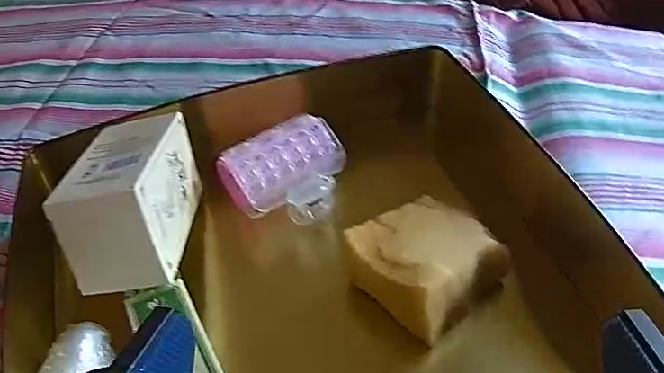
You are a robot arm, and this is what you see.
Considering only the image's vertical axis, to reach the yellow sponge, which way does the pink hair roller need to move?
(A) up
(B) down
(B)
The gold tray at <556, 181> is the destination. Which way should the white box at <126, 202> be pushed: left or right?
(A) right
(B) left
(A)
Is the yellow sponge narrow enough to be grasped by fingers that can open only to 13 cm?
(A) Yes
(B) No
(A)
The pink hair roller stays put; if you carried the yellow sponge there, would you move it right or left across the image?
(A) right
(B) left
(B)
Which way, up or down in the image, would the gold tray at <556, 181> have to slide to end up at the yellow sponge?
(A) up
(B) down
(B)
